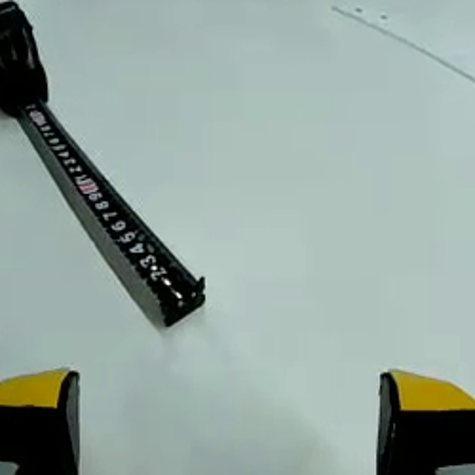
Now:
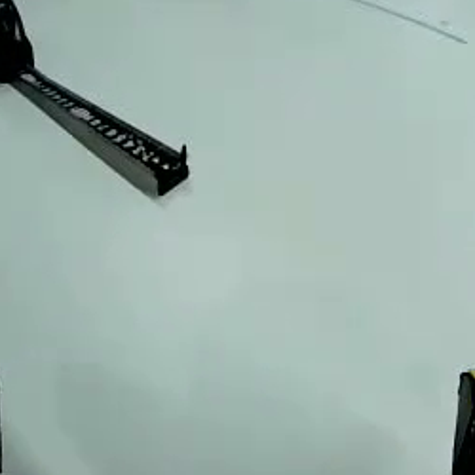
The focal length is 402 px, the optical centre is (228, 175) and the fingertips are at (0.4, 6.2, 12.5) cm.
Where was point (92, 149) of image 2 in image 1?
[93, 238]
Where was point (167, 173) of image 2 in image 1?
[176, 305]
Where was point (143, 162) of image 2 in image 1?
[150, 282]
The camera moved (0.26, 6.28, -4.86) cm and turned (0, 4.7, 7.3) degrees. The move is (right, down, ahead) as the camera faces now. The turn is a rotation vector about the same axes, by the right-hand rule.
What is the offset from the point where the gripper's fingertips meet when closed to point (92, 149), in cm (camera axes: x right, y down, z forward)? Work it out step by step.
Match in image 1: (93, 238)
Lens distortion: small
Without the rotation = (93, 238) rotated by (0, -4.7, -7.3) degrees = (65, 259)
Parallax in y = 259 - 149 = 110 px
Pixels from centre = 259 - 175 = 84 px
Depth = (focal length × move down - pixels from centre × move ahead) / parallax = (402 × 6.28 - 84 × (-4.86)) / 110 = (2524.56 - (-408.24)) / 110 = 2932.8 / 110 = 26.7 cm
Right of the camera ≈ -9.4 cm
Down from the camera ≈ -1.8 cm
From the fingertips = (right, down, depth) - fingertips = (-9.4, -1.8, 26.7) - (0.4, 6.2, 12.5) = (-9.8, -8.0, 14.2) cm
Between the fingers? no
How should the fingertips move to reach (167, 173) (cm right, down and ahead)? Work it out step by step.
Match in image 1: (176, 305)
Lens distortion: small
Without the rotation = (176, 305) rotated by (0, -4.7, -7.3) degrees = (159, 314)
Parallax in y = 314 - 173 = 141 px
Pixels from centre = 314 - 175 = 139 px
Depth = (focal length × move down - pixels from centre × move ahead) / parallax = (402 × 6.28 - 139 × (-4.86)) / 141 = (2524.56 - (-675.54)) / 141 = 3200.1 / 141 = 22.7 cm
Right of the camera = (x - centre x) × depth / focal length = (167 - 228) × 22.7 / 402 = -3.4 cm
Down from the camera = (y - centre y) × depth / focal length = (173 - 175) × 22.7 / 402 = -0.1 cm
From the fingertips = (right, down, depth) - fingertips = (-3.4, -0.1, 22.7) - (0.4, 6.2, 12.5) = (-3.8, -6.3, 10.2) cm
Between the fingers? no
